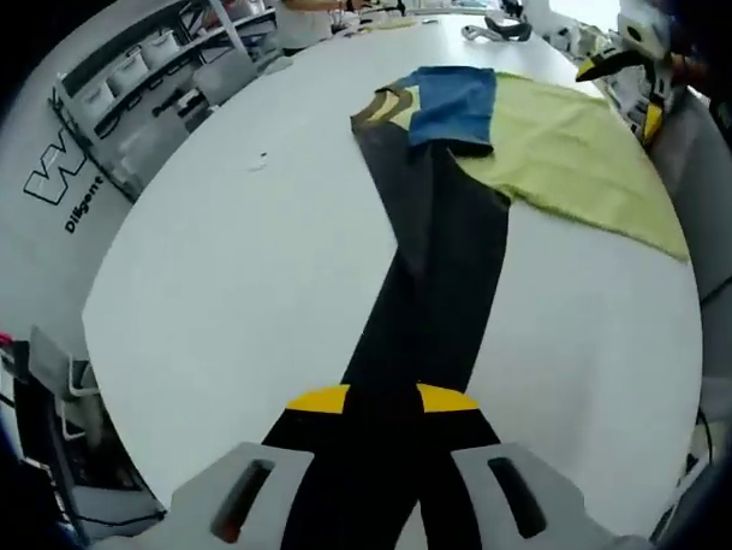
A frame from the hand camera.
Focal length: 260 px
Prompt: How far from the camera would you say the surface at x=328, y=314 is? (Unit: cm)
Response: 18.3 centimetres

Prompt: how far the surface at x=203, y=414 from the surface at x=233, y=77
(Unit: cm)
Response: 240.0 centimetres

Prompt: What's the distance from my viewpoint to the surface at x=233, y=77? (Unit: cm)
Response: 144.9 centimetres

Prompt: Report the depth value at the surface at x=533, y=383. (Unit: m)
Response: 0.124 metres

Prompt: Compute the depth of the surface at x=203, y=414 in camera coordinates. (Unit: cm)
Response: 16.7 centimetres

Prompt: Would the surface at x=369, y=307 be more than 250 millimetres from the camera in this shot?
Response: no

